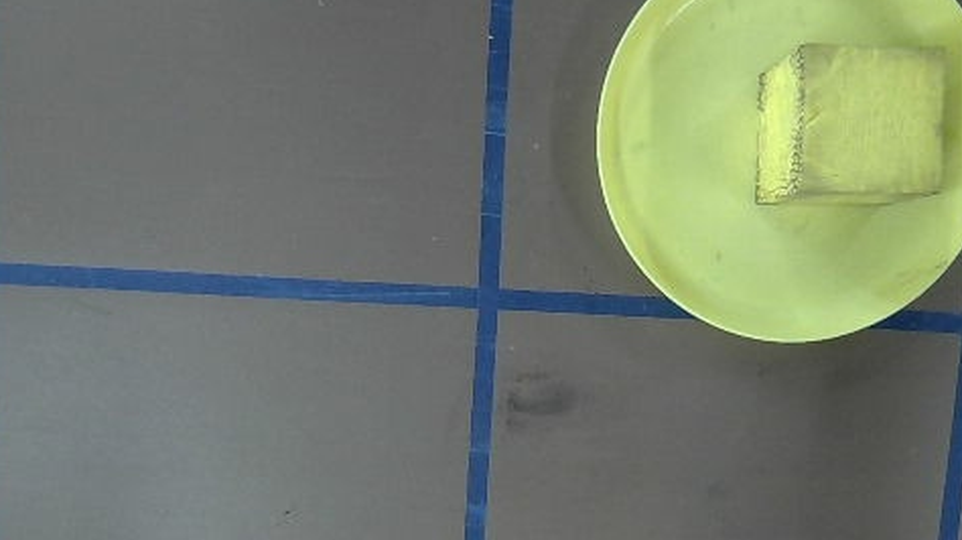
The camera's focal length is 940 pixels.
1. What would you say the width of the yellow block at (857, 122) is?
about 80 mm
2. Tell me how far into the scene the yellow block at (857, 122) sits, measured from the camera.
about 390 mm
